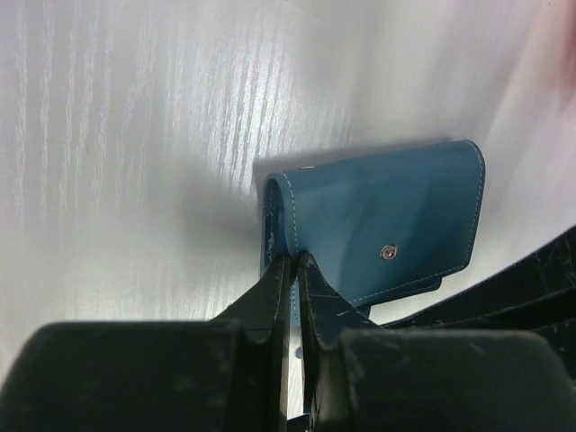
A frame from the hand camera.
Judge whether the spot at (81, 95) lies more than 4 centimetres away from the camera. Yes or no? Yes.
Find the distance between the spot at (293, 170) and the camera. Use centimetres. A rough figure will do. 13
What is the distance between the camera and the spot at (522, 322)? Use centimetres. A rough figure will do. 13
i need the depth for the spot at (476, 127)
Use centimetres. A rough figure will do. 18
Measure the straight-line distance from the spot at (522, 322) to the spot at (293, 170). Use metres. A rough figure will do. 0.10
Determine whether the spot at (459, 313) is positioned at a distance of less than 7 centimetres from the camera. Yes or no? No.
